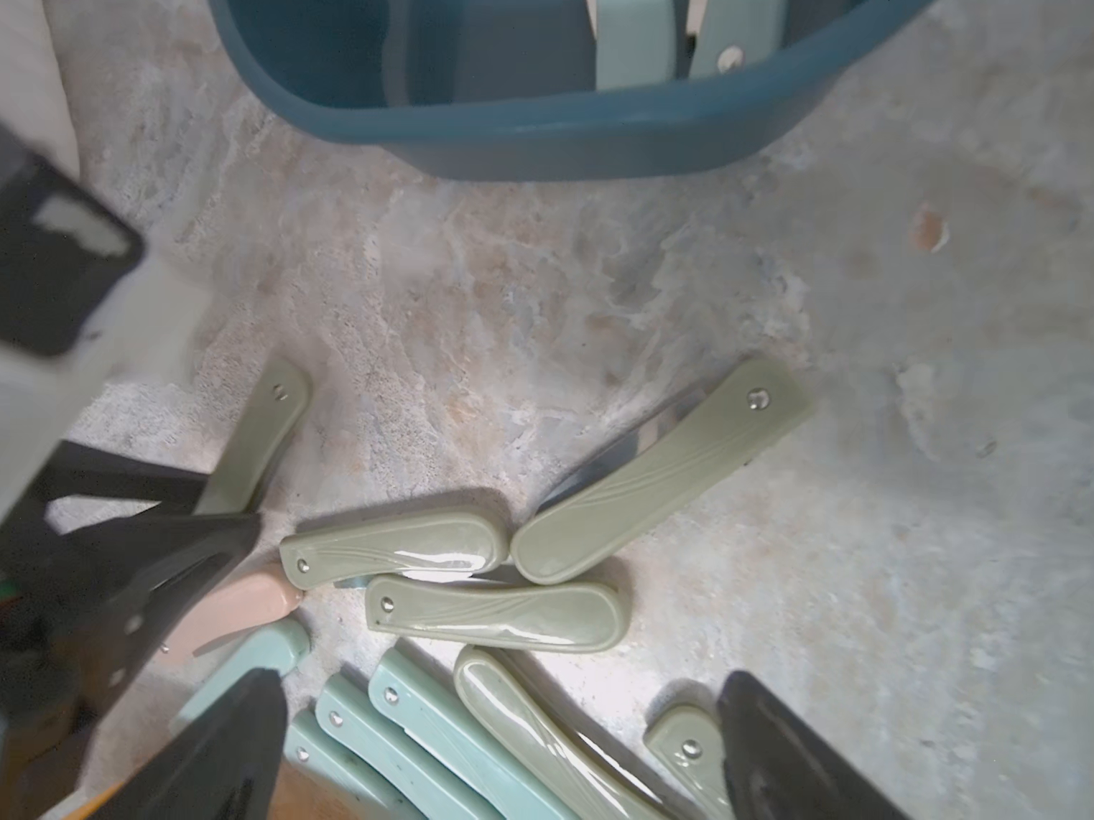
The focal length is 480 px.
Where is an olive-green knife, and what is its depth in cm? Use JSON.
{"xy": [710, 432], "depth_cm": 14.4}
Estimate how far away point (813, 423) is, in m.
0.140
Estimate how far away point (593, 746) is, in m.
0.170
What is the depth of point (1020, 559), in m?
0.126
